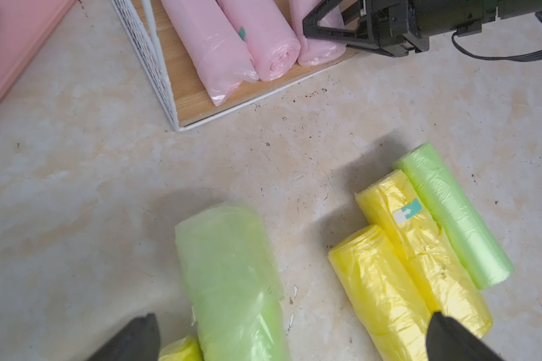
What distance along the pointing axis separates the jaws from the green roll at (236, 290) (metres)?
0.080m
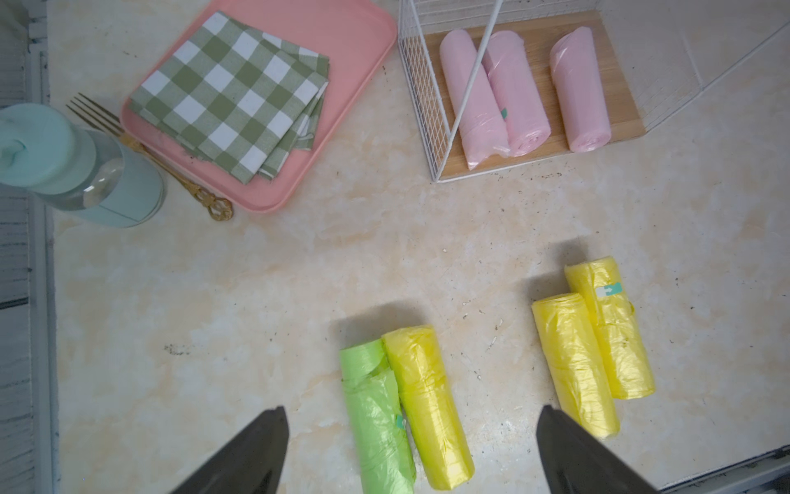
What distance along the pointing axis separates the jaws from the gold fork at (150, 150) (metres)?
0.272m
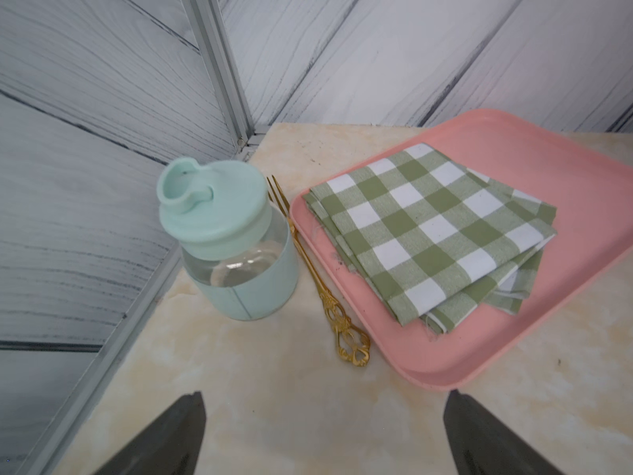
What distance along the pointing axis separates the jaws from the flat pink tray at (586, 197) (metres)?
0.185m
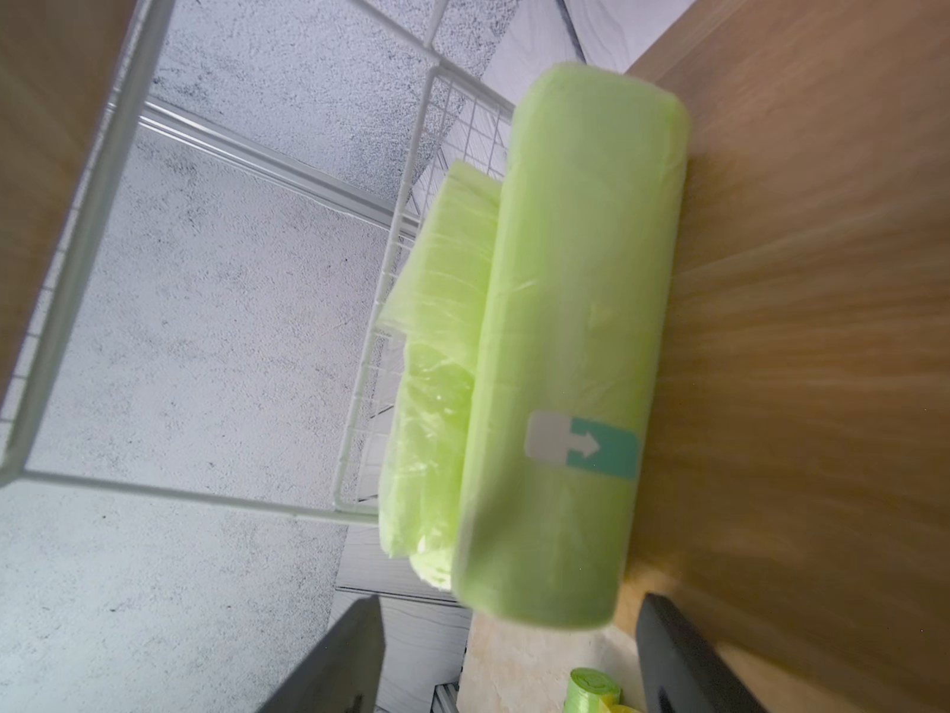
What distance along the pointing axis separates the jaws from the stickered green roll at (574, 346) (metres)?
0.023m
